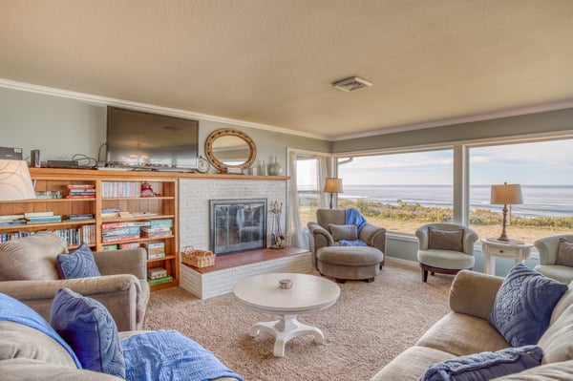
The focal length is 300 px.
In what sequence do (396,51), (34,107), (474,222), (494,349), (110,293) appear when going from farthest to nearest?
(474,222) > (34,107) > (396,51) > (110,293) > (494,349)

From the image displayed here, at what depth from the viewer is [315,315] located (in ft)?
9.67

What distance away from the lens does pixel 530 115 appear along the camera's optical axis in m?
3.78

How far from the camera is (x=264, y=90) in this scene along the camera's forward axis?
3.09 metres

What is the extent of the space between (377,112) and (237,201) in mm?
2373

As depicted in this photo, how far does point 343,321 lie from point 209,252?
1.83 metres

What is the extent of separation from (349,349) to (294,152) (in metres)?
3.66

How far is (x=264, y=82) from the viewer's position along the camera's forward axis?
9.41 ft

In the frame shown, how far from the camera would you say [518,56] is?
2287mm

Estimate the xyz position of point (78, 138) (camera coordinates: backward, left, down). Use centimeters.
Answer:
(-331, 233, -58)

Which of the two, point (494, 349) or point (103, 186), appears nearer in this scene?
point (494, 349)

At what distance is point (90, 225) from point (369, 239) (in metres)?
3.63

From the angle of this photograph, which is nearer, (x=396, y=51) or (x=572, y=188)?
(x=396, y=51)

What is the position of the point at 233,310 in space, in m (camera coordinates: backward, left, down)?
(-3.06, 0.55, 1.25)

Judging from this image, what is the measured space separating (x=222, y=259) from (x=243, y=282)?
147cm

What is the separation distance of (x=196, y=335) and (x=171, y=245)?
1631 millimetres

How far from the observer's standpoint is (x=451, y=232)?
4.05m

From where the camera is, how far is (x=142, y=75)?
273 centimetres

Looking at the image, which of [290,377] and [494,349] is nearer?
[494,349]

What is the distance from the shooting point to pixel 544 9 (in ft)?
5.52

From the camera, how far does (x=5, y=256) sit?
1876 millimetres

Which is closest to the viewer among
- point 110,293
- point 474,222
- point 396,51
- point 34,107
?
point 110,293

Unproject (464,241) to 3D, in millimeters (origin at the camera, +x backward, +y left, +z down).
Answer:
(-3912, -2360, 671)
